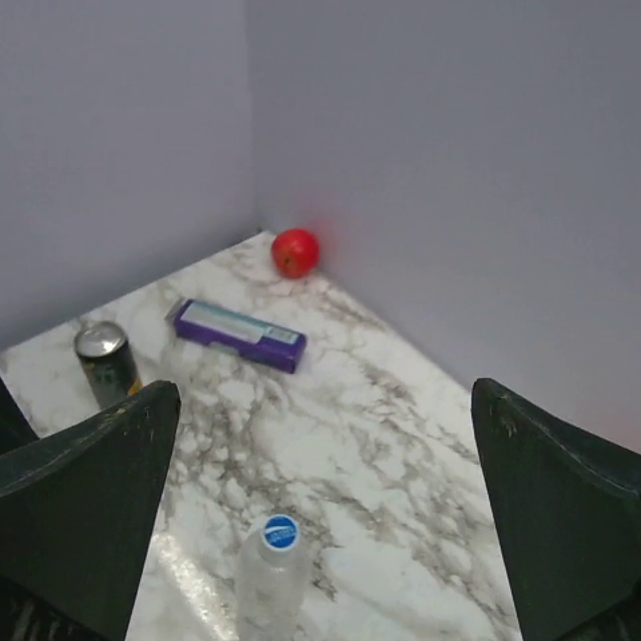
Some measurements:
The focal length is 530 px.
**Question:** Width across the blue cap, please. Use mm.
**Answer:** It's about 27 mm across.

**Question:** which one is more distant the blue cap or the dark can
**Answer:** The dark can sits farther back.

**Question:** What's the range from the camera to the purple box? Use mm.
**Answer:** I'd say 735 mm.

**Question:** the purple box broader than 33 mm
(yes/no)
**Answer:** Yes

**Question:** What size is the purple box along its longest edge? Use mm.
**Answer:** About 203 mm.

